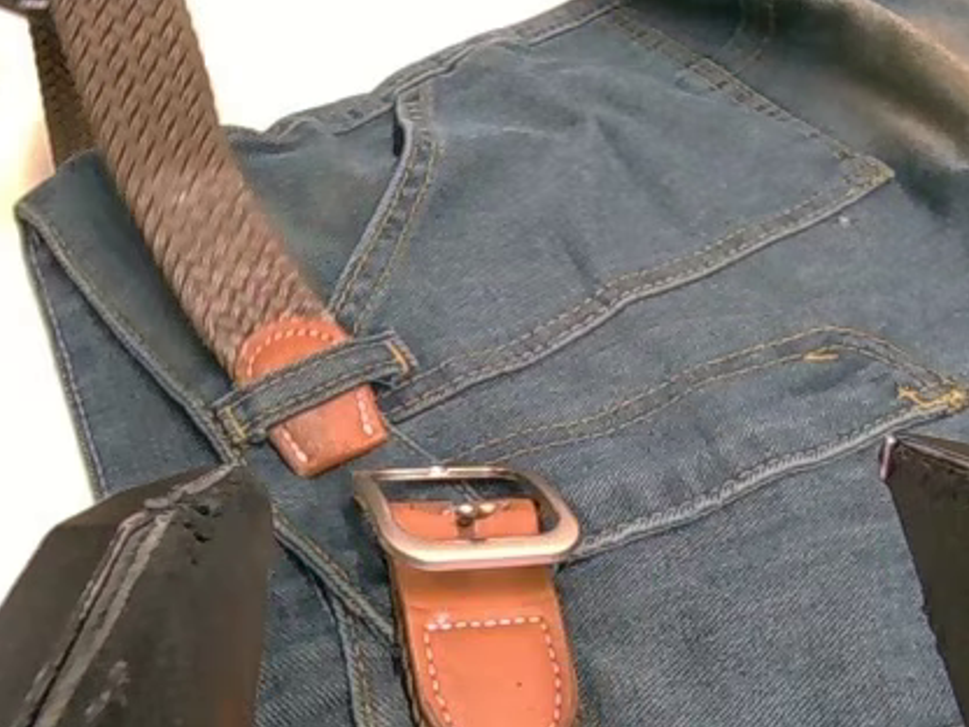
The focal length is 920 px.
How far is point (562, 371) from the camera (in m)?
0.248
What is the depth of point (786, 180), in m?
0.314
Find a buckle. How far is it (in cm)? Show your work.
Location: (546, 546)
Endpoints: (371, 518), (576, 518)
Span in pixels = 576 - 371 = 205 px
Real span ~ 4.3 cm
Distance from the camera = focal length * real span / span in pixels = 920 * 4.3 / 205 = 19.3 cm
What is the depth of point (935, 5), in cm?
40.3
